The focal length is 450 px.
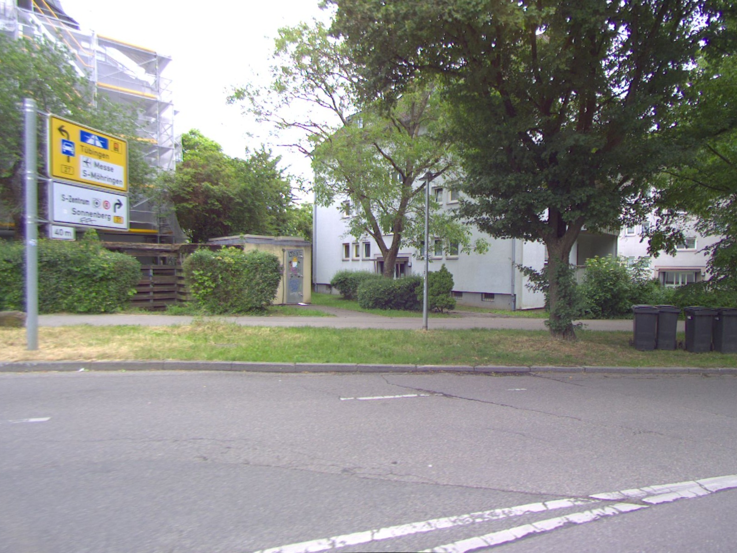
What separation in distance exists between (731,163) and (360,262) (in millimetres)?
21298

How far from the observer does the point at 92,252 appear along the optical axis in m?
14.0

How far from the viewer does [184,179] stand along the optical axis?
20.4 m

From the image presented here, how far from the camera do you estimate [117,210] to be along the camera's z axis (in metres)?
9.11

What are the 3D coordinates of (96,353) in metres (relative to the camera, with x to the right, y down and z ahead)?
(-4.15, 1.13, 7.20)

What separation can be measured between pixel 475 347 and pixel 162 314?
9.15 m

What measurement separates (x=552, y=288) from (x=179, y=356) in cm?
704

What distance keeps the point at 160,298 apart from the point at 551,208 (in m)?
14.7

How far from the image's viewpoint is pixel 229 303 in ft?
49.1

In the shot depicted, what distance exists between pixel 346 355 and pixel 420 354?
4.36ft

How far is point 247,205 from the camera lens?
2280 centimetres

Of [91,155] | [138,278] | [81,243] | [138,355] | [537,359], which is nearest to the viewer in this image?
[138,355]

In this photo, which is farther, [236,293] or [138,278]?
[138,278]

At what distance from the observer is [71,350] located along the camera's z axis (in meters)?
7.29

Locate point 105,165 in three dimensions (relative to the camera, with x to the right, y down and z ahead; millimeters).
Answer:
(-4926, -1999, 8838)

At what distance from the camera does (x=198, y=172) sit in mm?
20990

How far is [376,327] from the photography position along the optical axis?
35.2 ft

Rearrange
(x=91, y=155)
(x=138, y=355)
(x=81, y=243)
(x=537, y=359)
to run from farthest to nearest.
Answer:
1. (x=81, y=243)
2. (x=91, y=155)
3. (x=537, y=359)
4. (x=138, y=355)

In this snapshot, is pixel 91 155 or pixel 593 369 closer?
pixel 593 369

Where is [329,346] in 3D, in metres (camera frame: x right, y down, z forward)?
(-0.72, 1.25, 8.46)

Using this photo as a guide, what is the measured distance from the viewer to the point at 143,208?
24.4 metres

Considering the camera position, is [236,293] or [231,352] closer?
[231,352]

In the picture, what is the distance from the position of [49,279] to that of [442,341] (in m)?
11.7
